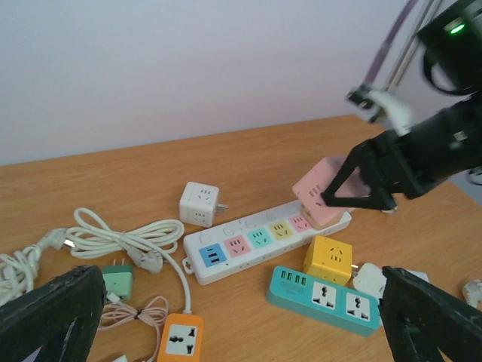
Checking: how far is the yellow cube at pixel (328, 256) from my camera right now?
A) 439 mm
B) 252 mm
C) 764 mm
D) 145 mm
A
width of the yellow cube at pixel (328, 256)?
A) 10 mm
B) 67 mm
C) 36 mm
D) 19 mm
B
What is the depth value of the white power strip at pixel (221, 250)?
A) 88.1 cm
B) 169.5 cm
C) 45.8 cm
C
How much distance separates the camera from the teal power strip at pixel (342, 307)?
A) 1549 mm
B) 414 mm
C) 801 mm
B
